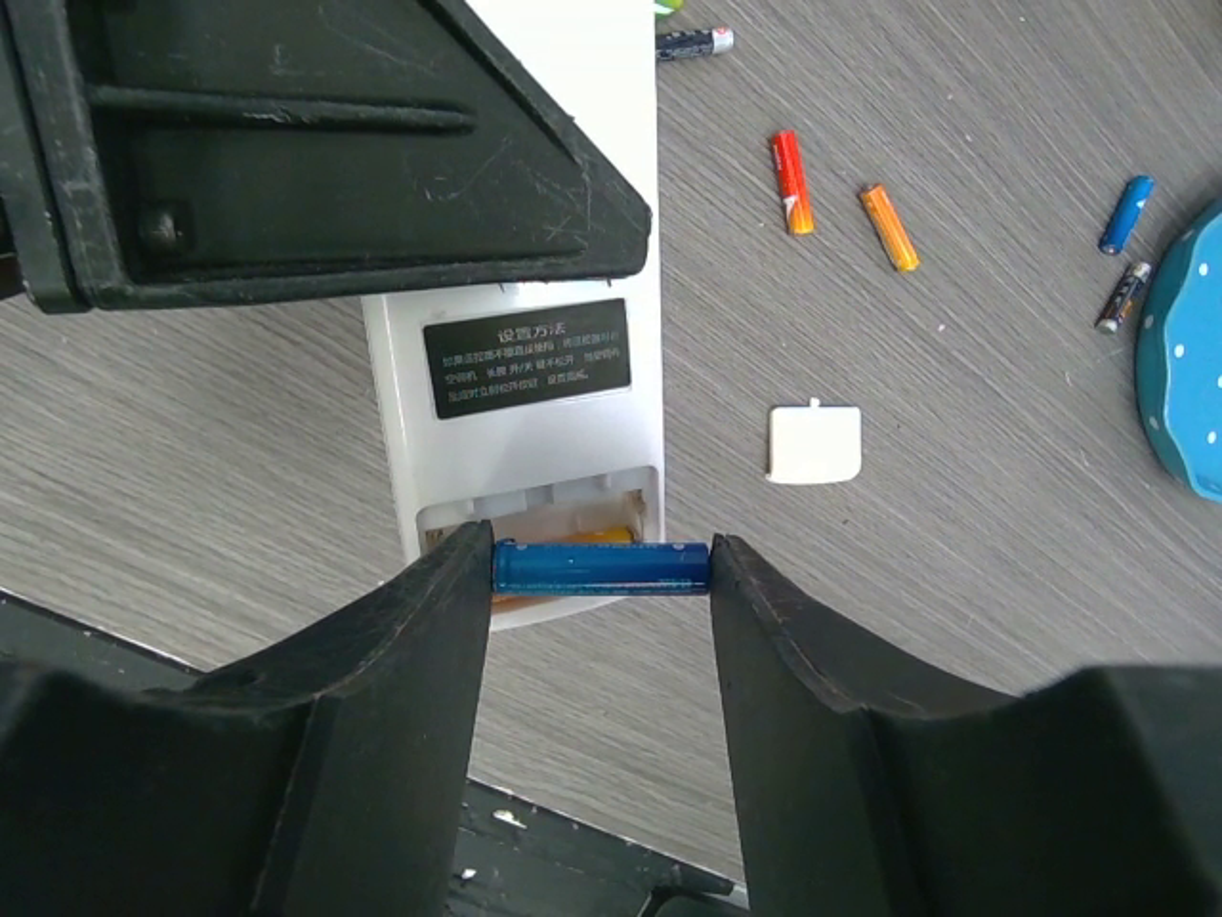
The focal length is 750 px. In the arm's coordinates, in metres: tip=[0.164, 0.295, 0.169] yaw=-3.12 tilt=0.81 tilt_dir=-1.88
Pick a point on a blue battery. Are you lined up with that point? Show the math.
Blue battery: at (1138, 190)
Going straight down, the gripper lands at: (599, 547)
Offset right in the picture ≈ 0.346 m
Offset up in the picture ≈ 0.133 m
Picture right, in the arm's axes = (cos(yaw), sin(yaw)) = (cos(-3.12), sin(-3.12)) = (-1.000, -0.022)
Picture up, in the arm's axes = (-sin(yaw), cos(yaw)) = (0.022, -1.000)
Move = offset right · picture right + offset up · picture up = 0.346 · (-1.000, -0.022) + 0.133 · (0.022, -1.000) = (-0.343, -0.141) m
Goal = tip + move = (0.164, 0.295) + (-0.343, -0.141) = (-0.179, 0.154) m
Distance to move = √((-0.343)² + (-0.141)²) = 0.371 m
Lined up (within 0.02 m)? 0.371 ≥ 0.02, so no
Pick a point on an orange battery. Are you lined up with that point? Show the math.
Orange battery: at (875, 201)
Going straight down, the gripper lands at: (599, 547)
Offset right in the picture ≈ 0.176 m
Offset up in the picture ≈ 0.111 m
Picture right, in the arm's axes = (cos(yaw), sin(yaw)) = (cos(-3.12), sin(-3.12)) = (-1.000, -0.022)
Picture up, in the arm's axes = (-sin(yaw), cos(yaw)) = (0.022, -1.000)
Move = offset right · picture right + offset up · picture up = 0.176 · (-1.000, -0.022) + 0.111 · (0.022, -1.000) = (-0.174, -0.115) m
Goal = tip + move = (0.164, 0.295) + (-0.174, -0.115) = (-0.010, 0.180) m
Distance to move = √((-0.174)² + (-0.115)²) = 0.209 m
Lined up (within 0.02 m)? 0.209 ≥ 0.02, so no
